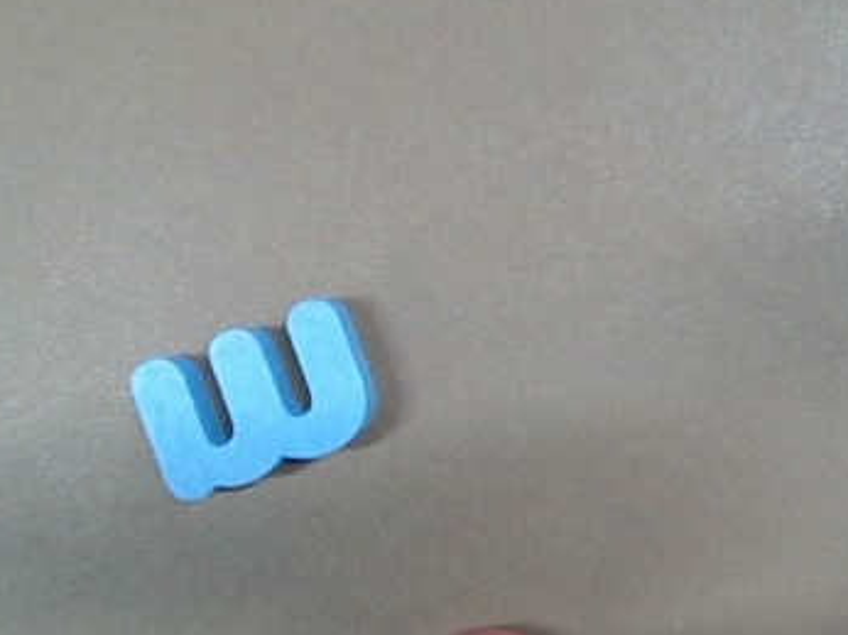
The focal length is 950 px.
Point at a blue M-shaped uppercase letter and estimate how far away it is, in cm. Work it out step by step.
Pixel: (202, 459)
Opposite edges: (149, 441), (363, 361)
Size in pixels = √((363 - 149)² + (441 - 361)²) = 228 px
True size ≈ 3.7 cm
Depth = focal length × true size / size in pixels = 950 × 3.7 / 228 = 15.4 cm
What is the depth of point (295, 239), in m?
0.157
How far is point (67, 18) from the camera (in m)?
0.159
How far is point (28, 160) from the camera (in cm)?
16.0
